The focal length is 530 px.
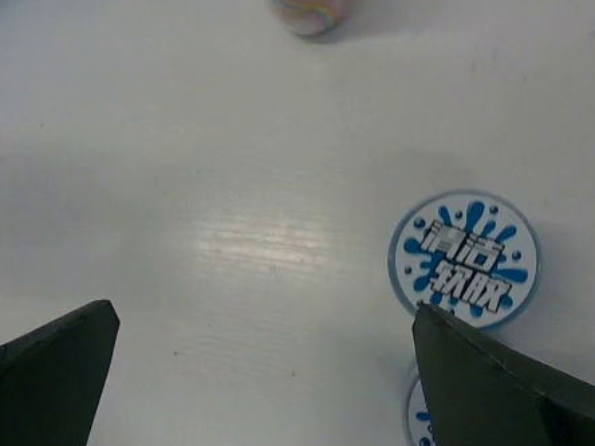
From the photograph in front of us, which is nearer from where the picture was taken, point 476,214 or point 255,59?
point 476,214

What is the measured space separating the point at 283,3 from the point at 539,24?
143 millimetres

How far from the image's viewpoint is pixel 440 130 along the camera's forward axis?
30.4cm

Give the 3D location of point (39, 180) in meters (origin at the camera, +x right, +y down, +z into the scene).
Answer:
(-0.180, -0.030, 0.361)

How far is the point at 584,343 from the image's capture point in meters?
0.273

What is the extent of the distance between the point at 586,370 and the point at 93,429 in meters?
0.293

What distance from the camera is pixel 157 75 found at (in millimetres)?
350

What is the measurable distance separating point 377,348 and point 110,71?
0.831 feet

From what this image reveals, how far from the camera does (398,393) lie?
0.952ft

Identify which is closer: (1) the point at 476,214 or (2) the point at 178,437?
(1) the point at 476,214

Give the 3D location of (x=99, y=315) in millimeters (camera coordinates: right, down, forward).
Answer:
(-52, 24, 134)

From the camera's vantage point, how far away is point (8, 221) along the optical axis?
14.29 inches

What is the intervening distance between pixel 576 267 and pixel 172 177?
241 millimetres

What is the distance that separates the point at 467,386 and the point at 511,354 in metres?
0.011

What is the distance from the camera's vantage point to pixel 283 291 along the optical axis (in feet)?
1.025

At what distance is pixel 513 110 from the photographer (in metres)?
0.296

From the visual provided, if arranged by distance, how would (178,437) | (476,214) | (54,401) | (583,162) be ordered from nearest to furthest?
(54,401) → (476,214) → (583,162) → (178,437)

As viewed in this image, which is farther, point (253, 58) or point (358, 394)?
point (253, 58)

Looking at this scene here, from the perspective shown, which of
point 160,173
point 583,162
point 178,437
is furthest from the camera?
point 160,173

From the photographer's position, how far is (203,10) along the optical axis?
13.71 inches

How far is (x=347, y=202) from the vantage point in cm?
31.1

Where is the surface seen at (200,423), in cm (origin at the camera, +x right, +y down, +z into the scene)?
(-5.9, 12.3, 31.3)

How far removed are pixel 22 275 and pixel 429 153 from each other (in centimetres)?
28.1
